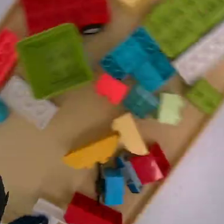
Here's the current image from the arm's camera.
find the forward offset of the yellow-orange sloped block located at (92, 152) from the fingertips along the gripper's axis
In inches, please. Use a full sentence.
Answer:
The approach depth from the fingertips to the yellow-orange sloped block located at (92, 152) is about 5.1 inches.
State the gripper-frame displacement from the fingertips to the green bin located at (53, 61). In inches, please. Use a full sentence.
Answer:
The fingertips will meet the green bin located at (53, 61) after a gripper-frame move of 2.6 inches left, 0.2 inches up and 6.5 inches forward.
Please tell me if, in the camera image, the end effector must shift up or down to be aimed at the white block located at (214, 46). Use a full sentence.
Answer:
Seen from the hand camera, aiming at the white block located at (214, 46) calls for a shift up.
